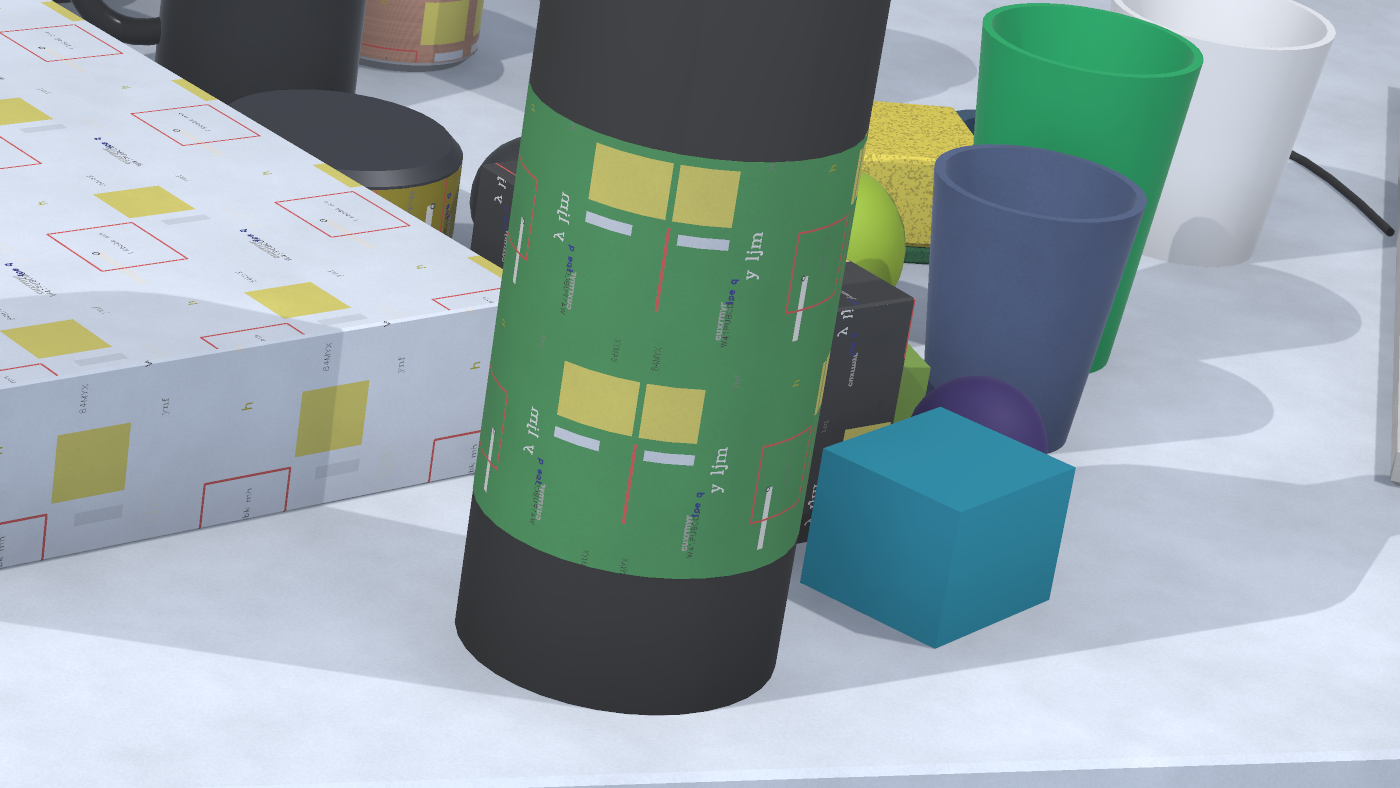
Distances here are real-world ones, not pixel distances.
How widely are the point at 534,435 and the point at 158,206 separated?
0.669ft

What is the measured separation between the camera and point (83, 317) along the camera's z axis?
3.554 feet

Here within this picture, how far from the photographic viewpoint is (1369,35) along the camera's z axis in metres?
1.727

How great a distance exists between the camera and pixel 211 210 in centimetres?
117.2

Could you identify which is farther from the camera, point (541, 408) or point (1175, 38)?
point (1175, 38)

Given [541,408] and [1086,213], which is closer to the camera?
[541,408]

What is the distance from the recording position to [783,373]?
1.009m

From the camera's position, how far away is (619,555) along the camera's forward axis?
1016mm

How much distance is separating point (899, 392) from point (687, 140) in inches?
9.66

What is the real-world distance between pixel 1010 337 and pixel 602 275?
0.251 m

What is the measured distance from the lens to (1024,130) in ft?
4.149

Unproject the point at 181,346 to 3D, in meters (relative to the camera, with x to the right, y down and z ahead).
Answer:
(-0.141, -0.013, 1.075)

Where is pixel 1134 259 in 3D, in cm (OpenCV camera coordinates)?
(14.2, -4.4, 129.4)

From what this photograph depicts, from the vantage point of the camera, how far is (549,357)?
1.007 meters

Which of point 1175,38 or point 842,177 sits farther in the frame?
point 1175,38

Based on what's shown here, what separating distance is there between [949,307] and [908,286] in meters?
0.138

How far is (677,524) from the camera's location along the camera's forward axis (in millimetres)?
1014

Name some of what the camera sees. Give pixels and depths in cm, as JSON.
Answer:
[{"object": "block", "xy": [936, 526], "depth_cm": 108.7}]
